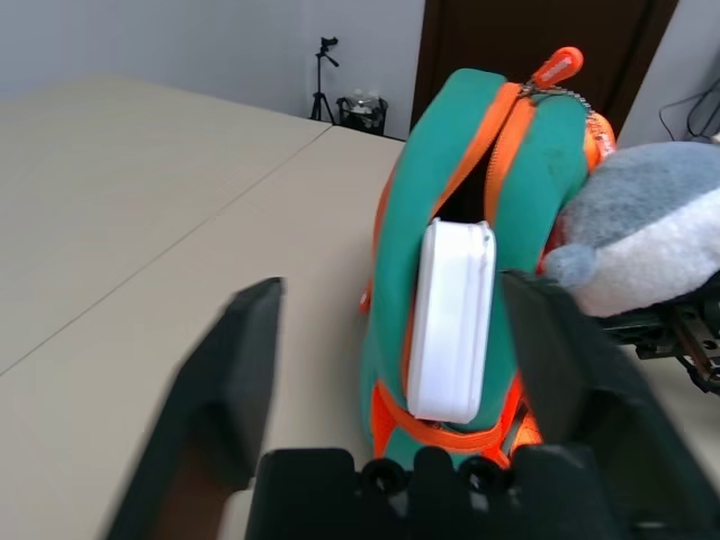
Which lies at a shorter distance from the camera: point column 41, row 366 or the pencil case located at column 451, row 321?
1. the pencil case located at column 451, row 321 2. point column 41, row 366
1
Compute the depth of point column 653, row 187 in camera coordinates.
1. 19 centimeters 2. 40 centimeters
1
Find which of point column 568, row 451 and point column 577, row 171 lies farther from the camera.
1. point column 568, row 451 2. point column 577, row 171
2
which is nearer, point column 406, row 304 or point column 56, row 447
1. point column 56, row 447 2. point column 406, row 304
2
is point column 181, row 456 further away than 3 centimeters from cam
1. Yes 2. No
1
Could you tell me how far apart point column 577, row 171 and the pencil case located at column 451, row 321 really are?
1. 1 centimeter 2. 4 centimeters 3. 2 centimeters 4. 9 centimeters
4
Measure how far point column 181, row 456 and point column 56, row 447 are from each other.
1. 10 centimeters 2. 18 centimeters 3. 32 centimeters
3
what's the real distance point column 41, row 366 to point column 653, row 187
1. 21 centimeters 2. 43 centimeters
2
